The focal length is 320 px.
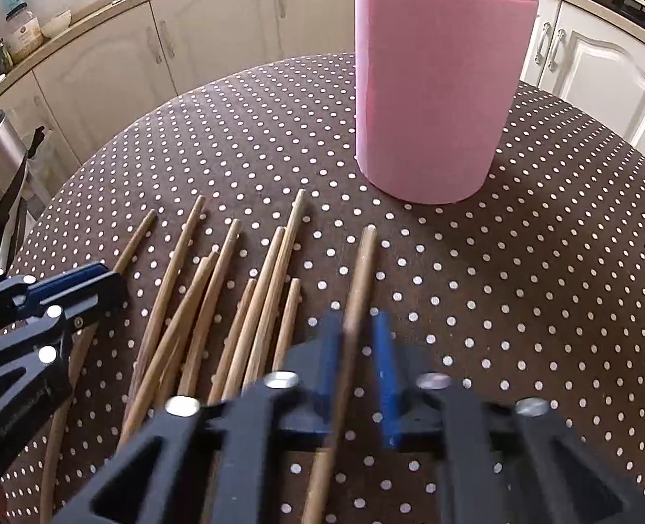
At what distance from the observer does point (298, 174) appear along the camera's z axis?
0.182 meters

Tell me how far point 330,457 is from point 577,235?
0.169 m

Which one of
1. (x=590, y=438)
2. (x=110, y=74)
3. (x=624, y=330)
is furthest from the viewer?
(x=110, y=74)

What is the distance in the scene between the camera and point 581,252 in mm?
136

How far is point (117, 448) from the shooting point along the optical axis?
0.107 meters

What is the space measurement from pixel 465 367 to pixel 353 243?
0.251 feet

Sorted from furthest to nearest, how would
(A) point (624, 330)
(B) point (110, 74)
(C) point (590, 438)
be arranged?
(B) point (110, 74) → (A) point (624, 330) → (C) point (590, 438)

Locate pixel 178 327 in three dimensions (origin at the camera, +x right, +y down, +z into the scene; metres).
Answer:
(-0.064, 0.029, 0.133)

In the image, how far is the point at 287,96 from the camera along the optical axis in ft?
0.762

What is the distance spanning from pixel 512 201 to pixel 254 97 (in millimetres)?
207

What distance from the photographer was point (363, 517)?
0.091 m

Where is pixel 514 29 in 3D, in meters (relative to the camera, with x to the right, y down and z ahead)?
(0.068, -0.085, 0.080)

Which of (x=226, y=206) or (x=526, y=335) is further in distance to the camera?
(x=226, y=206)

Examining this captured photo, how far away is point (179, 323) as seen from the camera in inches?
5.25

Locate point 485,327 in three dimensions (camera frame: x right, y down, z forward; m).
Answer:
(0.069, 0.029, 0.125)

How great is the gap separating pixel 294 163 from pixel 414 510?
18.5 centimetres

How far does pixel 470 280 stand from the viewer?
13.7 cm

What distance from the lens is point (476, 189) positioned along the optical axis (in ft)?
0.529

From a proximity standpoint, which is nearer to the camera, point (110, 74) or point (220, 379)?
point (220, 379)

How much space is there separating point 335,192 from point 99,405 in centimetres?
16.7

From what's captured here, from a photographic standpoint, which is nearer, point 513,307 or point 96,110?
point 513,307

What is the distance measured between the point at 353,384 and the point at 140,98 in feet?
3.748

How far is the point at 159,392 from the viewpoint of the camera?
0.120 metres
